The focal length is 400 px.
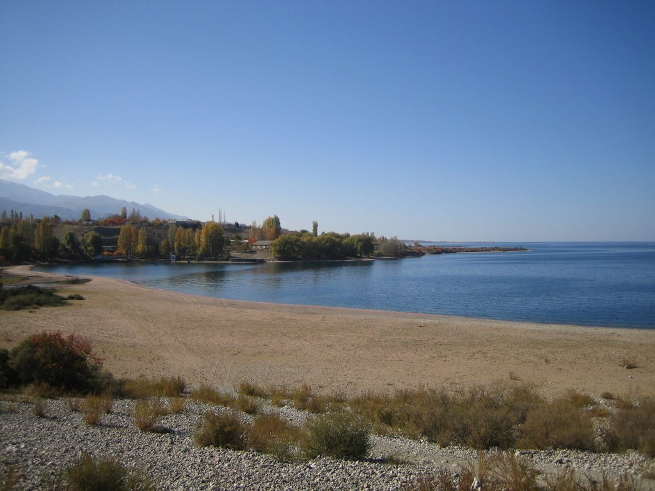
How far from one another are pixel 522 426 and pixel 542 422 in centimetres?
37

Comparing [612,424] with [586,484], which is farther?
[612,424]

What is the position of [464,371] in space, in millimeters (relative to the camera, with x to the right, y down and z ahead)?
(5164, 4754, 15219)

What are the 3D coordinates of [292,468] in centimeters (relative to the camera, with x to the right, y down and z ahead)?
(-52, 332, 603)

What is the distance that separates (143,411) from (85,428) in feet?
3.60

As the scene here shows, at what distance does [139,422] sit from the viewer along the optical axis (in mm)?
7848

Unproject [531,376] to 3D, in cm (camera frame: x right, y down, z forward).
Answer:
(742, 475, 1468)

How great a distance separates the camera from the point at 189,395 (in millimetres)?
11289

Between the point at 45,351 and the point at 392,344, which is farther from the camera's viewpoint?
the point at 392,344

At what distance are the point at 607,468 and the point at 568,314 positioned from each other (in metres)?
27.9

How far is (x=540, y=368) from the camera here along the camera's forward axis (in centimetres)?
1588

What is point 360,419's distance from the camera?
8141 mm

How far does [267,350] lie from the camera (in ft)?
60.7

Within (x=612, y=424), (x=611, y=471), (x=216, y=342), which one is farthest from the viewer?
(x=216, y=342)

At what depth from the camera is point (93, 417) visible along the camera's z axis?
25.9ft

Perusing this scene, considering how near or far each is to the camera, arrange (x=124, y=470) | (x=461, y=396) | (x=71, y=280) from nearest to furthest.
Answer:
(x=124, y=470), (x=461, y=396), (x=71, y=280)

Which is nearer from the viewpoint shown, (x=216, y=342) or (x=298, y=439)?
(x=298, y=439)

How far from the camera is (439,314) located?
104ft

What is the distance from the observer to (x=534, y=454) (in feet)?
23.2

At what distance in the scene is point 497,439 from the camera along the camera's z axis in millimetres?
7715

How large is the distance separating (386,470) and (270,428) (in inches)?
108

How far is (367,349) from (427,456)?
39.5ft

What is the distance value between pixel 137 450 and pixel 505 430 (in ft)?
22.1
